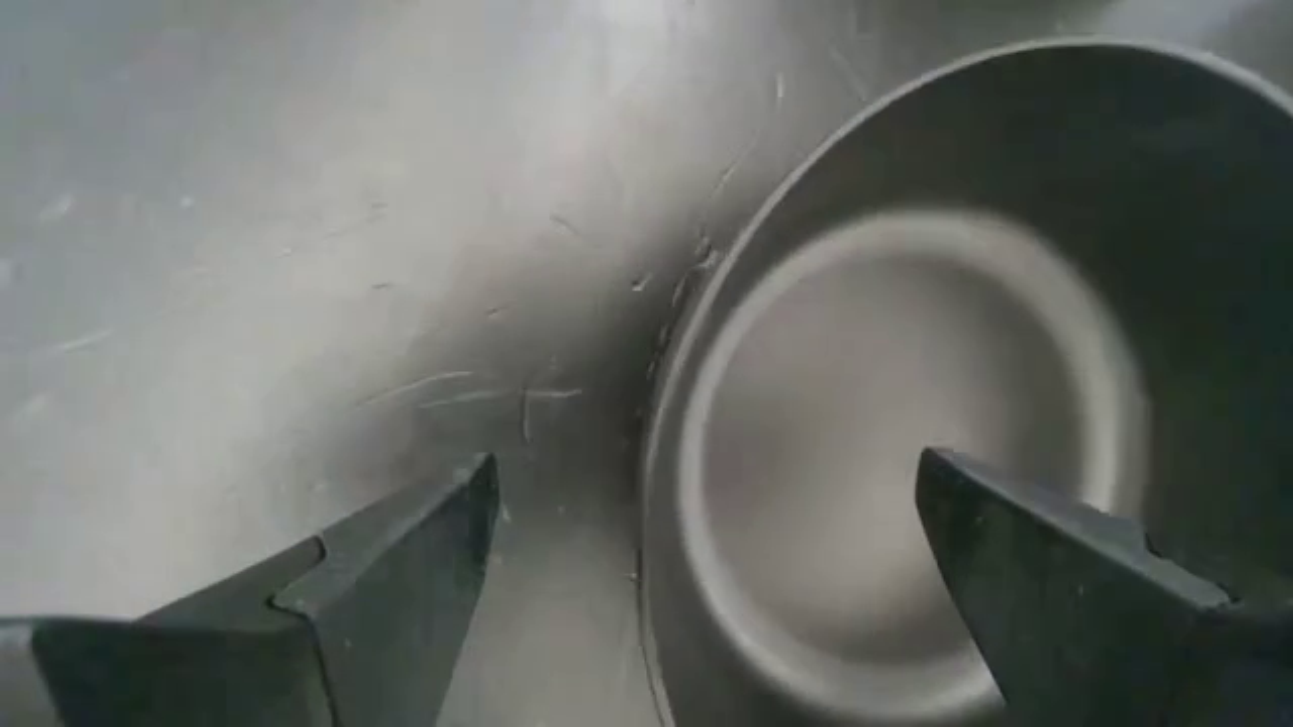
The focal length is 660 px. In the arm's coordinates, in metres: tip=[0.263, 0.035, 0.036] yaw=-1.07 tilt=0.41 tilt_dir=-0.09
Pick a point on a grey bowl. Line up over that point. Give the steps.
Grey bowl: pixel (999, 291)
Spot straight below the gripper: (647, 448)
Error right in the image ≈ 0.097 m
Error up in the image ≈ 0.040 m
Image right, in the arm's axes = (cos(yaw), sin(yaw)) = (cos(-1.07), sin(-1.07)) = (0.480, -0.877)
Image up, in the arm's axes = (-sin(yaw), cos(yaw)) = (0.877, 0.480)
Move = error right * image right + error up * image up = 0.097 * (0.480, -0.877) + 0.040 * (0.877, 0.480) = (0.082, -0.066) m
Target = tip + move = (0.263, 0.035) + (0.082, -0.066) = (0.345, -0.031) m
Distance to move = sqrt(0.082^2 + (-0.066)^2) = 0.105 m
Lined up before moving (within 0.02 m)? 0.105 >= 0.02, so no
